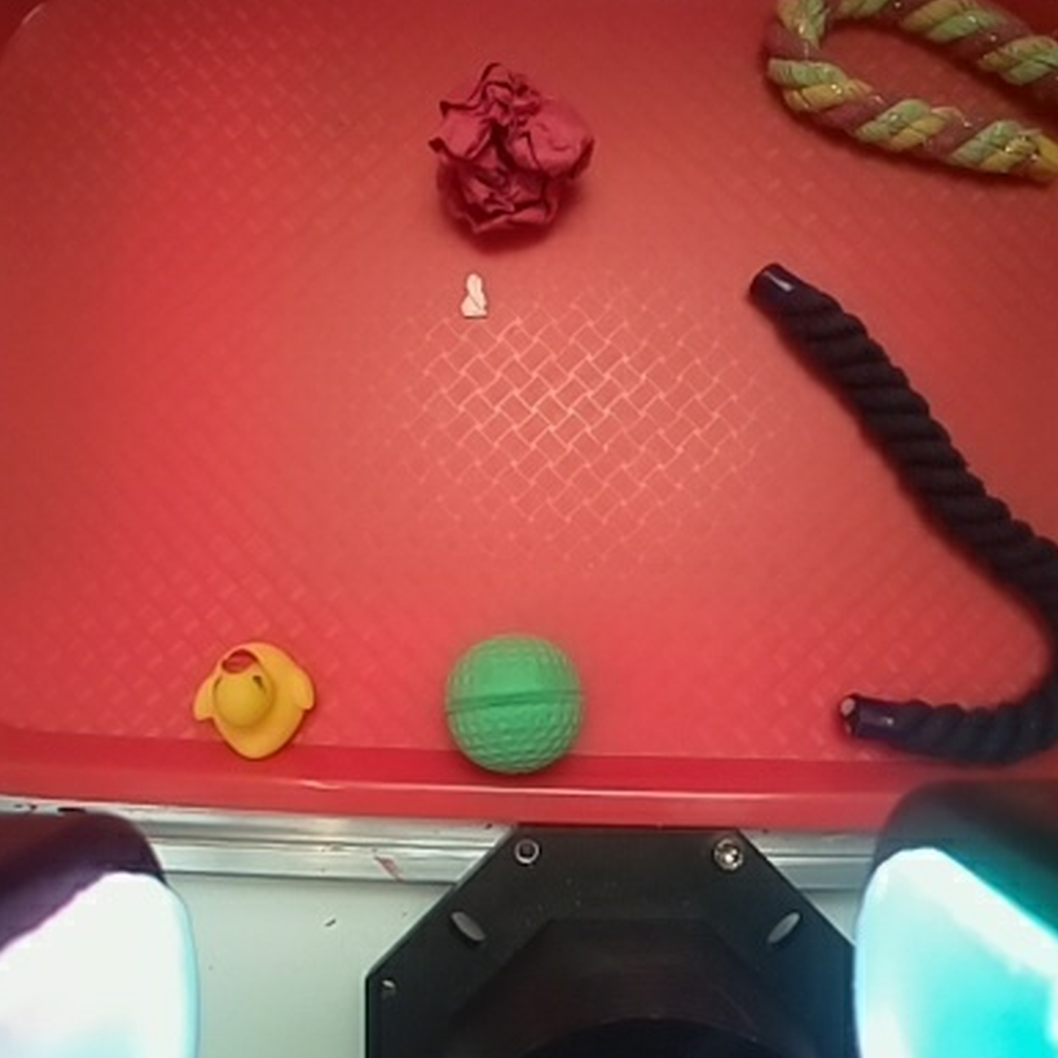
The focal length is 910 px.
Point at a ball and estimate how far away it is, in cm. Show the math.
Pixel: (512, 704)
Edge pixels: (446, 706), (581, 706)
Apparent size = 581 - 446 = 135 px
True size ≈ 3.9 cm
Depth = focal length * true size / apparent size = 910 * 3.9 / 135 = 26.3 cm
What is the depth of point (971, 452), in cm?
29.2
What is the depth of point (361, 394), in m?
0.300
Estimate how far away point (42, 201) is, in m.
0.310
